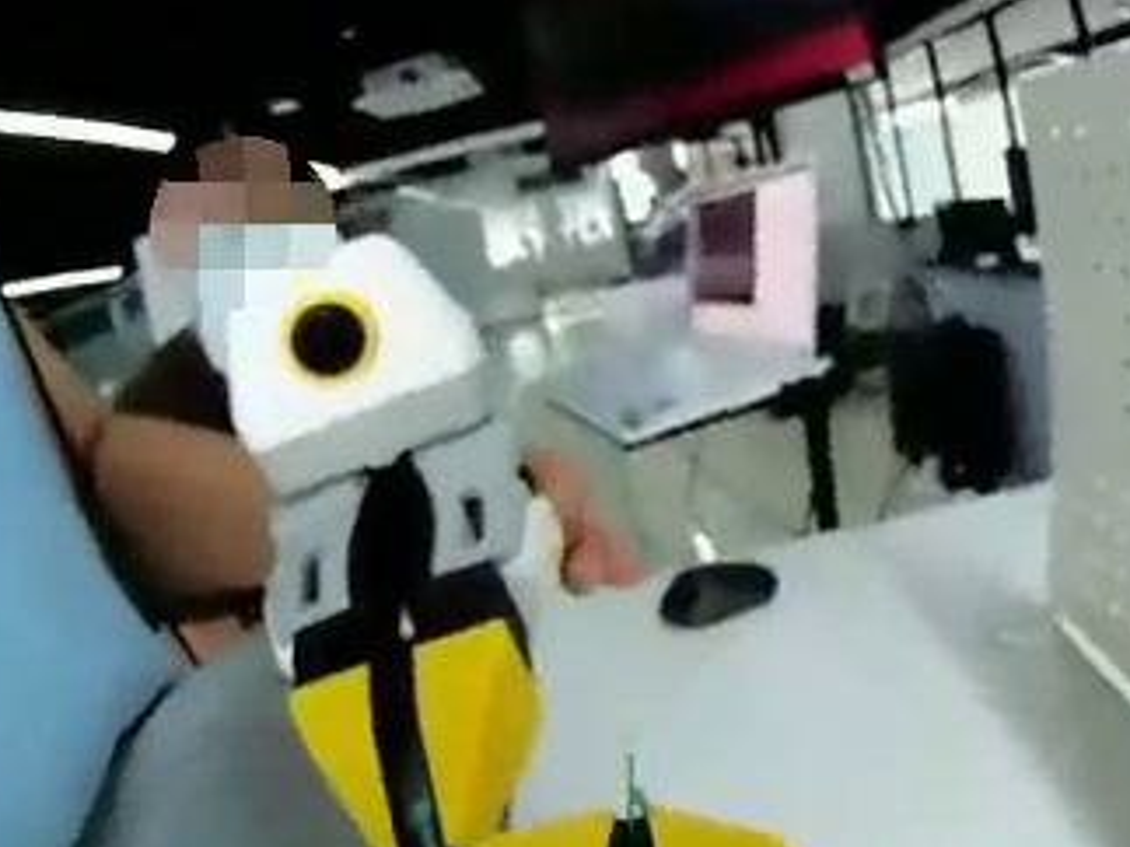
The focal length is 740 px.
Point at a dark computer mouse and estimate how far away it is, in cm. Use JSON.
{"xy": [704, 596], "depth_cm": 57.7}
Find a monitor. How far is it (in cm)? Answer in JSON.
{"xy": [697, 1], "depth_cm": 70.8}
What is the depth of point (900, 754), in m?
0.393
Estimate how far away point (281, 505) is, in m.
0.211
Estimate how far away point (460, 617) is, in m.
0.155
